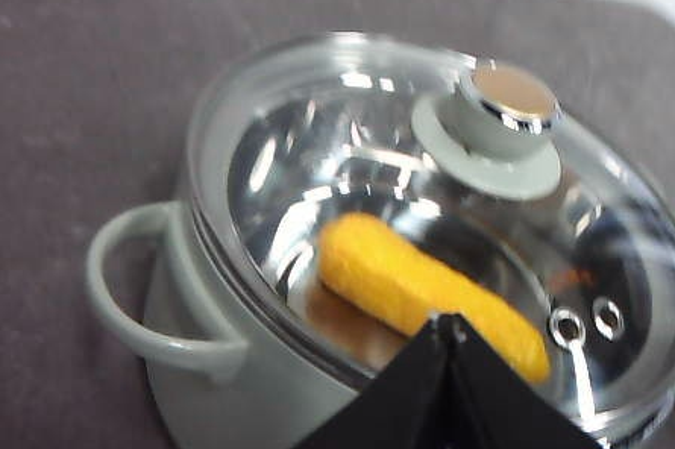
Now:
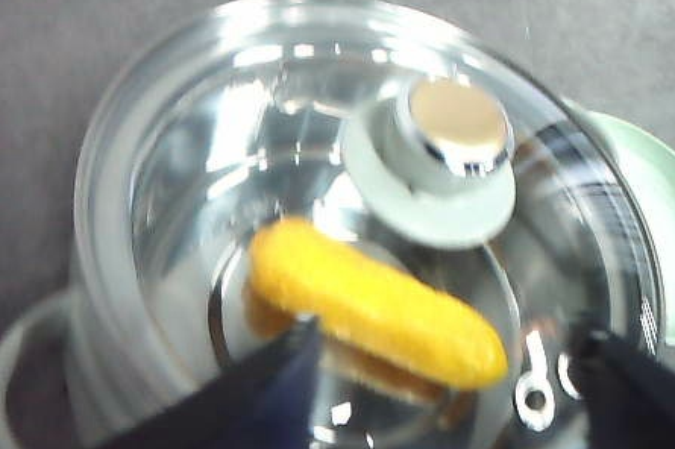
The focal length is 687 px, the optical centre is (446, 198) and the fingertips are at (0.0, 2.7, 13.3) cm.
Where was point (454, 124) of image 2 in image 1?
[510, 97]
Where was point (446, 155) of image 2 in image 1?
[502, 112]
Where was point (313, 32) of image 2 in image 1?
[395, 68]
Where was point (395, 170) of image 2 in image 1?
[456, 136]
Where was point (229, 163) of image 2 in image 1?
[314, 180]
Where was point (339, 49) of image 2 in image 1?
[413, 89]
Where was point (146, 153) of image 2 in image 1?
[251, 124]
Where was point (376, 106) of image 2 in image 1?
[444, 98]
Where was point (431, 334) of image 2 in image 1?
[477, 321]
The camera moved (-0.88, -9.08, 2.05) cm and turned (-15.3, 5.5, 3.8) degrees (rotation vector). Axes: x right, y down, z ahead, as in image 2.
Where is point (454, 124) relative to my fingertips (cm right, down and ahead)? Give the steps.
Same point in image 1: (510, 97)
Lens distortion: small
Corrected for the turn = (510, 97) rotated by (15.3, -5.5, -3.8) degrees = (432, -104)
Parallax in y = -104 − 124 = -228 px
Pixels from centre = -104 − 198 = -302 px
Depth = (focal length × move down − pixels from centre × move ahead) ÷ parallax = (687 × (-9.08) − (-302) × 2.05) ÷ (-228) = (-6237.96 − (-619.1)) ÷ (-228) = -5618.86 ÷ (-228) = 24.6 cm
Right of the camera = (x − centre x) × depth ÷ focal length = (454 − 446) × 24.6 ÷ 687 = 0.3 cm
Down from the camera = (y − centre y) × depth ÷ focal length = (124 − 198) × 24.6 ÷ 687 = -2.6 cm
Offset = (right, down, depth) − fingertips = (0.3, -2.6, 24.6) − (0.0, 2.7, 13.3) = (0.3, -5.3, 11.3) cm
Would the fingertips close on that exact spot? no
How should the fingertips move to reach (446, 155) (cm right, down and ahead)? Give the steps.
Same point in image 1: (502, 112)
Lens distortion: small
Corrected for the turn = (502, 112) rotated by (15.3, -5.5, -3.8) degrees = (425, -87)
Parallax in y = -87 − 155 = -242 px
Pixels from centre = -87 − 198 = -285 px
Depth = (focal length × move down − pixels from centre × move ahead) ÷ parallax = (687 × (-9.08) − (-285) × 2.05) ÷ (-242) = (-6237.96 − (-584.25)) ÷ (-242) = -5653.71 ÷ (-242) = 23.4 cm
Right of the camera = (x − centre x) × depth ÷ focal length = (446 − 446) × 23.4 ÷ 687 = 0.0 cm
Down from the camera = (y − centre y) × depth ÷ focal length = (155 − 198) × 23.4 ÷ 687 = -1.5 cm
Offset = (right, down, depth) − fingertips = (0.0, -1.5, 23.4) − (0.0, 2.7, 13.3) = (0.0, -4.2, 10.1) cm
Would the fingertips close on that exact spot? no
